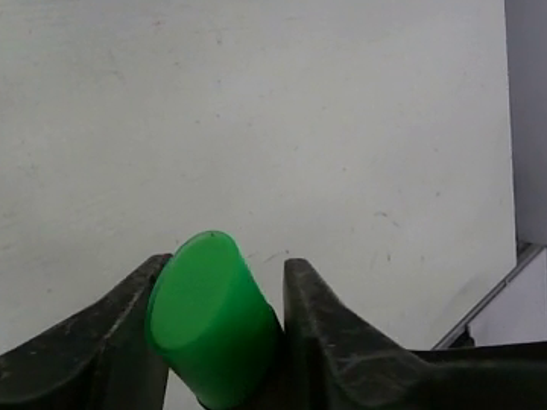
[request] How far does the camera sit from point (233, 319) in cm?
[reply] 11.9
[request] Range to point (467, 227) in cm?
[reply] 54.3
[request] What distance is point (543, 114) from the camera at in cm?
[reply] 62.1
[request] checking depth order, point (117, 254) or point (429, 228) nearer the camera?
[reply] point (117, 254)
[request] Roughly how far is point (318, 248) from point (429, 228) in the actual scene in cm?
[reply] 14.3
